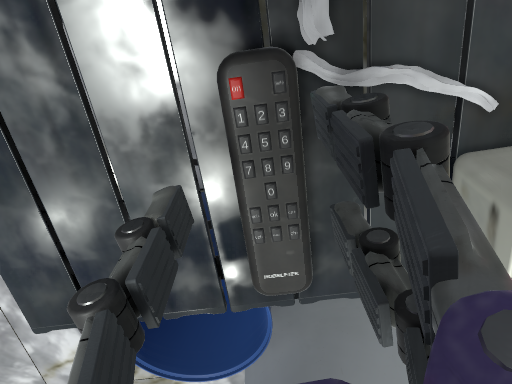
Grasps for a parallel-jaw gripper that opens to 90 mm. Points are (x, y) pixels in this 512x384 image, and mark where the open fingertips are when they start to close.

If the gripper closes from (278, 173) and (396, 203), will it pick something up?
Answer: No

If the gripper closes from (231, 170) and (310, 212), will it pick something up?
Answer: No

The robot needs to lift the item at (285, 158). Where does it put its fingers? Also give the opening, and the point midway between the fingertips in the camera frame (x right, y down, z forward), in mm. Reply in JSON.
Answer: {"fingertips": [[220, 191], [322, 178]], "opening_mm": 69, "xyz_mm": [10, -5, 240]}

